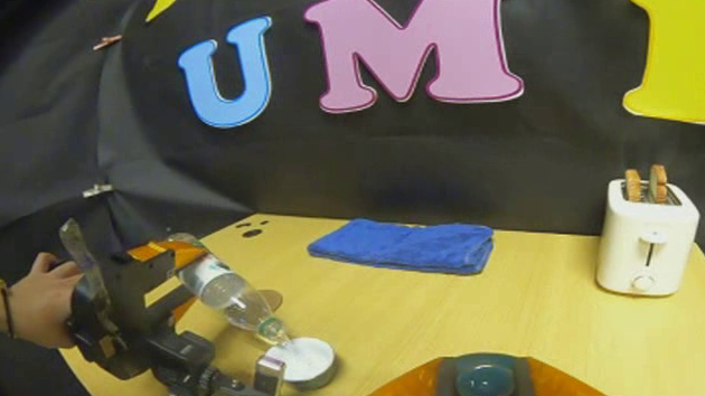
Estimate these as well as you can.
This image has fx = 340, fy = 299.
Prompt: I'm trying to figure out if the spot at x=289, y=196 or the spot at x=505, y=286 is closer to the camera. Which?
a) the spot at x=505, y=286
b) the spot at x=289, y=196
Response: a

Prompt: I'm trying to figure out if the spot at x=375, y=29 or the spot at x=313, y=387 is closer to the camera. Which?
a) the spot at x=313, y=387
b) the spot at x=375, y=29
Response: a

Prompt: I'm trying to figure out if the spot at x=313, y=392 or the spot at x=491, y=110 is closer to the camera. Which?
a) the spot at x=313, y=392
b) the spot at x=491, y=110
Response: a

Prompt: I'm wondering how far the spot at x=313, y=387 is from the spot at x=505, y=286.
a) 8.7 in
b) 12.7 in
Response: b

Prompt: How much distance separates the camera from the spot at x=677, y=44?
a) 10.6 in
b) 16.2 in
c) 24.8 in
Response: a

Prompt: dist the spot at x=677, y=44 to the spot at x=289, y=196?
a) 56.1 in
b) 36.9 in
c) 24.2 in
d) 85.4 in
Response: b

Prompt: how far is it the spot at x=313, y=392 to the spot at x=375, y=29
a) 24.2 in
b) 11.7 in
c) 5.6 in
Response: a

